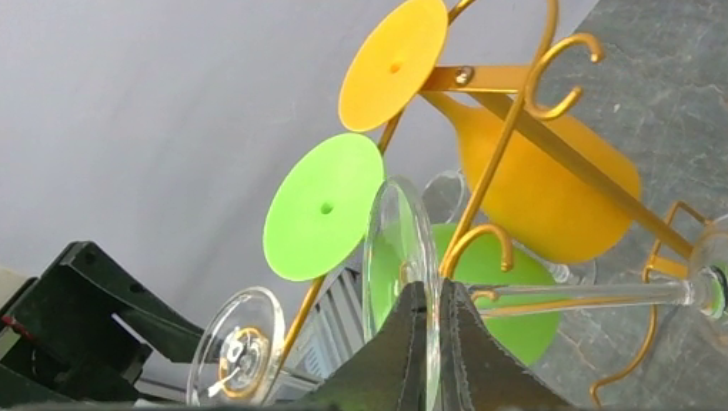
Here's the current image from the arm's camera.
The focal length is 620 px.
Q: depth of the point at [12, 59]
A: 686mm
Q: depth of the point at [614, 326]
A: 523mm
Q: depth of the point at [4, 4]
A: 660mm
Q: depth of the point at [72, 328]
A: 398mm
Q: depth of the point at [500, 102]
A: 266mm
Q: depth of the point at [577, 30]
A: 735mm
